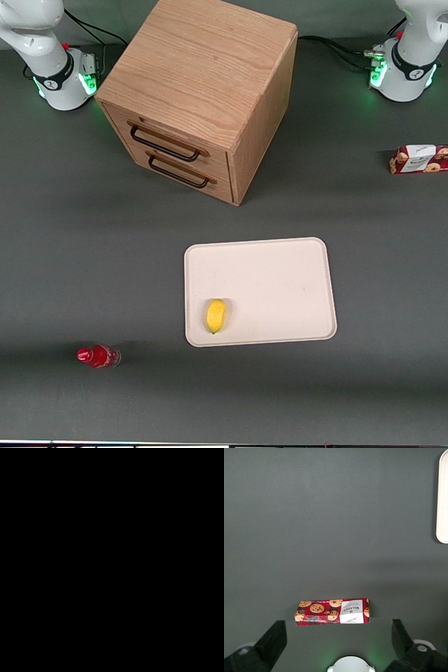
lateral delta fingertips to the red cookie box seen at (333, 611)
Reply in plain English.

4.3 cm left.

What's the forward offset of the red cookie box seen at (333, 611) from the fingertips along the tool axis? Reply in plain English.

It's 40.2 cm.

